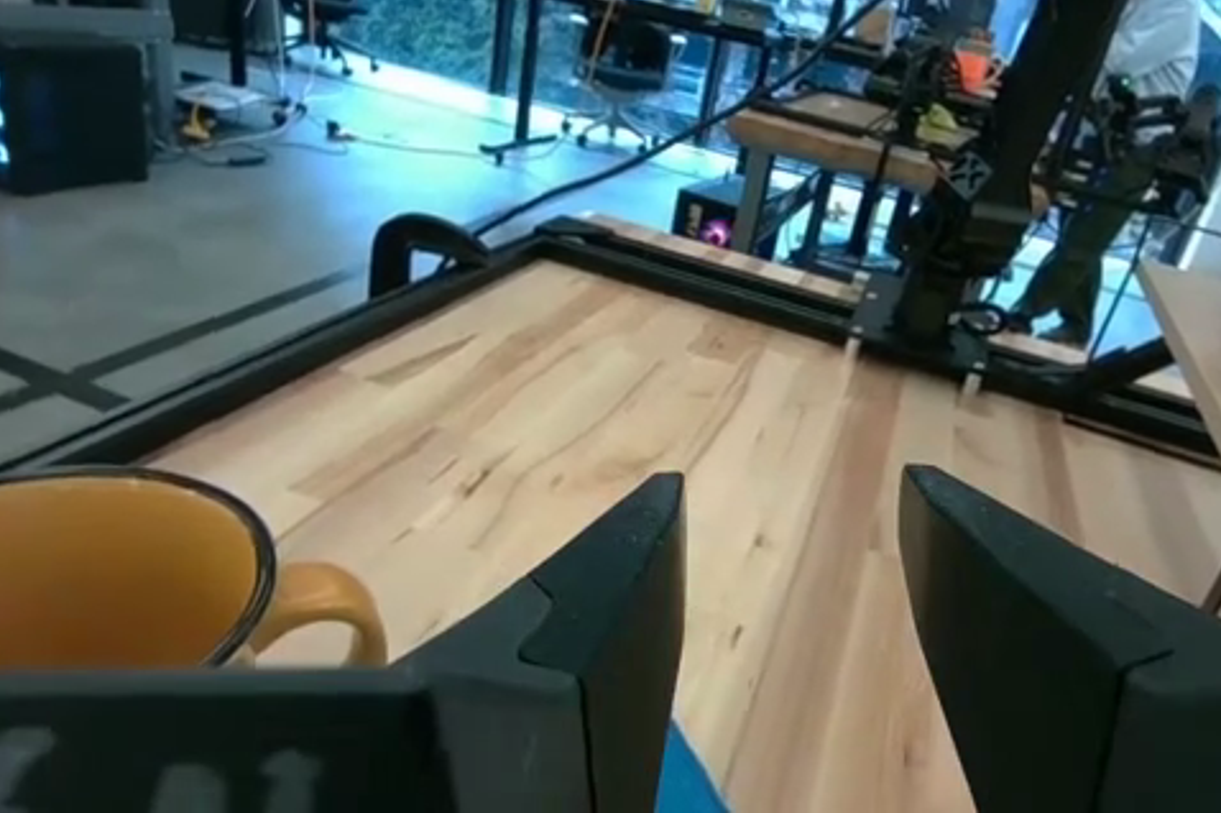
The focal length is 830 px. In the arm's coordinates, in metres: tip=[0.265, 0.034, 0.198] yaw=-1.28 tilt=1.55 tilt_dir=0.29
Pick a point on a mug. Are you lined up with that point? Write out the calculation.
Mug: pixel (77, 568)
Going straight down, the gripper lands: below the picture
Offset right in the picture ~ -0.183 m
Offset up in the picture ~ 0.122 m
Picture right, in the arm's axes = (cos(yaw), sin(yaw)) = (cos(-1.28), sin(-1.28)) = (0.287, -0.958)
Picture up, in the arm's axes = (-sin(yaw), cos(yaw)) = (0.958, 0.287)
Move = offset right * picture right + offset up * picture up = -0.183 * (0.287, -0.958) + 0.122 * (0.958, 0.287) = (0.064, 0.210) m
Target = tip + move = (0.265, 0.034) + (0.064, 0.210) = (0.329, 0.244) m
Length of the move = sqrt(0.064**2 + 0.210**2) = 0.220 m
Lined up (within 0.02 m)? 0.220 >= 0.02, so no
